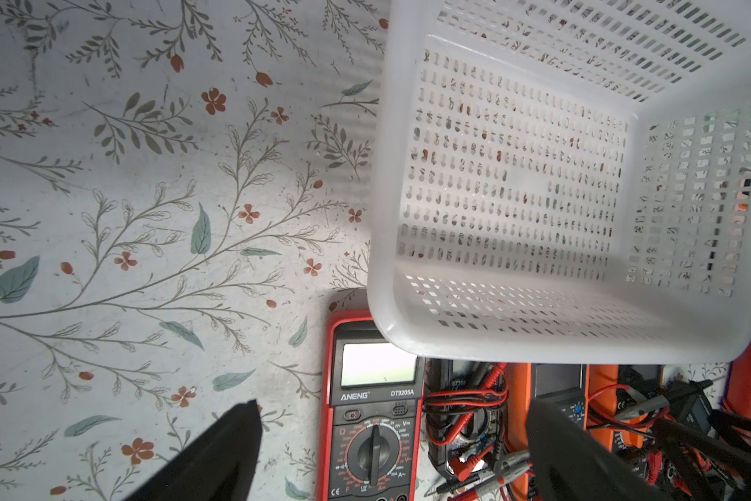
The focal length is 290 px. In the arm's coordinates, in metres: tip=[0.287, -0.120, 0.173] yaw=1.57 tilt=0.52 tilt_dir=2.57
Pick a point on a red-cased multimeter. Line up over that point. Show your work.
Red-cased multimeter: at (374, 376)
Where the gripper would land: (338, 315)
Offset right in the picture ≈ 0.028 m
Offset up in the picture ≈ -0.048 m
Picture right, in the arm's axes = (cos(yaw), sin(yaw)) = (cos(1.57), sin(1.57)) = (0.001, 1.000)
Picture up, in the arm's axes = (-sin(yaw), cos(yaw)) = (-1.000, 0.001)
Move = offset right · picture right + offset up · picture up = 0.028 · (0.001, 1.000) + (-0.048) · (-1.000, 0.001) = (0.048, 0.028) m
New position = tip + move = (0.287, -0.120) + (0.048, 0.028) = (0.335, -0.092) m
Length of the move = √(0.048² + 0.028²) = 0.056 m
Lined up before moving (within 0.02 m)? 0.056 ≥ 0.02, so no
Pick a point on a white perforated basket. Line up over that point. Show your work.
White perforated basket: at (583, 142)
Where the gripper would land: (338, 315)
Offset right in the picture ≈ 0.270 m
Offset up in the picture ≈ 0.154 m
Picture right, in the arm's axes = (cos(yaw), sin(yaw)) = (cos(1.57), sin(1.57)) = (0.001, 1.000)
Picture up, in the arm's axes = (-sin(yaw), cos(yaw)) = (-1.000, 0.001)
Move = offset right · picture right + offset up · picture up = 0.270 · (0.001, 1.000) + 0.154 · (-1.000, 0.001) = (-0.154, 0.270) m
New position = tip + move = (0.287, -0.120) + (-0.154, 0.270) = (0.133, 0.150) m
Length of the move = √((-0.154)² + 0.270²) = 0.311 m
Lined up before moving (within 0.02 m)? 0.311 ≥ 0.02, so no
